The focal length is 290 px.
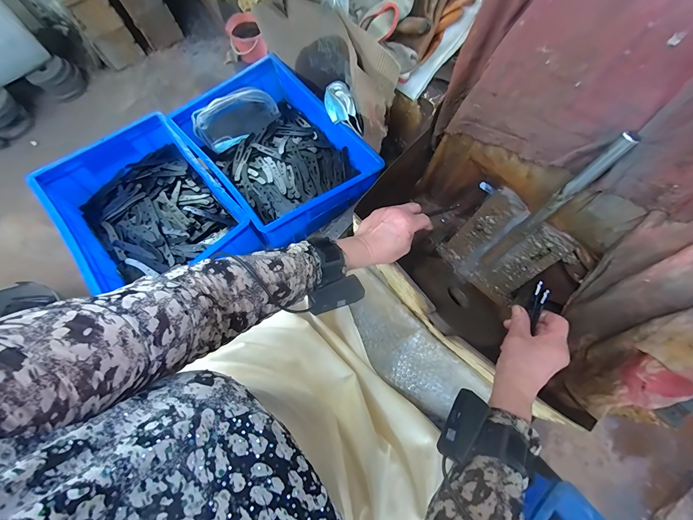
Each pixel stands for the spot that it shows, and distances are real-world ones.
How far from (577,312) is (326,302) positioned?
0.434 metres

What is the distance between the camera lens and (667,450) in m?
1.156

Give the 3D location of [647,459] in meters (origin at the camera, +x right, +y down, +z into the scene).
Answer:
(1.189, 0.788, 1.156)

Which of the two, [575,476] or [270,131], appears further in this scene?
[575,476]

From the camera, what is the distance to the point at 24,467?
14.5 centimetres

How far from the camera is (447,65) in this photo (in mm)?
508

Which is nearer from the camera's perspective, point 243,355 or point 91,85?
point 243,355

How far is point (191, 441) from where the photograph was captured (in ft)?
0.642

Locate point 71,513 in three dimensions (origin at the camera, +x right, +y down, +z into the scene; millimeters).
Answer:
(-135, 124, 143)

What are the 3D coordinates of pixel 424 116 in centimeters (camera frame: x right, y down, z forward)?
(15.0, -27.6, 56.1)

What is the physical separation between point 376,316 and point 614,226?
0.401m

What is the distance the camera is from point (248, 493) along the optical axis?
0.196 meters

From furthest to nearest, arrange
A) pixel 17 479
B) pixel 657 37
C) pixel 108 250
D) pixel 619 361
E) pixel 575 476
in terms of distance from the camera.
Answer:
1. pixel 575 476
2. pixel 108 250
3. pixel 619 361
4. pixel 657 37
5. pixel 17 479

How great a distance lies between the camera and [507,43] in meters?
0.388

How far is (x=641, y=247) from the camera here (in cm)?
38.6

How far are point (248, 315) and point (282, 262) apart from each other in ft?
0.225

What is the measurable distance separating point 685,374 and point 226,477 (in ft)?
1.766

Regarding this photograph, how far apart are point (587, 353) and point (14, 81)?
2.503 m

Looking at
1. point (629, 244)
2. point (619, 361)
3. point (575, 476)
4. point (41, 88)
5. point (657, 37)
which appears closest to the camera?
point (657, 37)

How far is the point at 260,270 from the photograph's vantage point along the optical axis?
316 millimetres

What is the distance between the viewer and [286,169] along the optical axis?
715 millimetres

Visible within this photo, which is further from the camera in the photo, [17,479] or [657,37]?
[657,37]

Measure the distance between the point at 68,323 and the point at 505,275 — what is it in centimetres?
60.9
